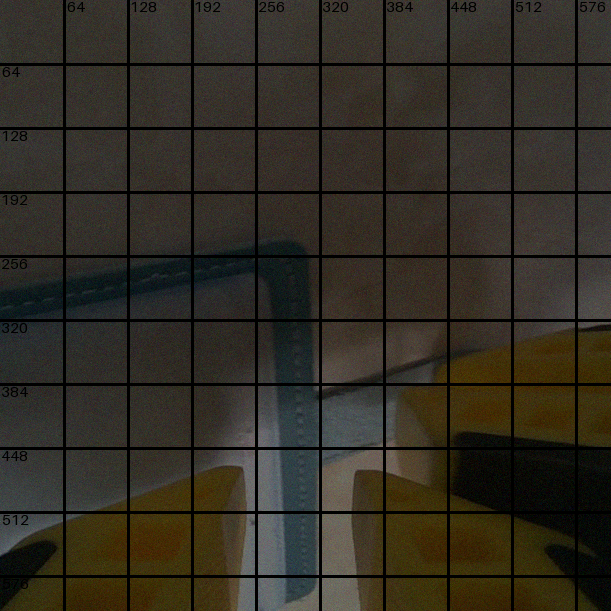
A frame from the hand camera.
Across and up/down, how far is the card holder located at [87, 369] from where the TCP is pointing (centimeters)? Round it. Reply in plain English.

Move the gripper 4 centimetres to the left and 2 centimetres up.

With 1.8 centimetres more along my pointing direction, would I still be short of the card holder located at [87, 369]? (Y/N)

N.

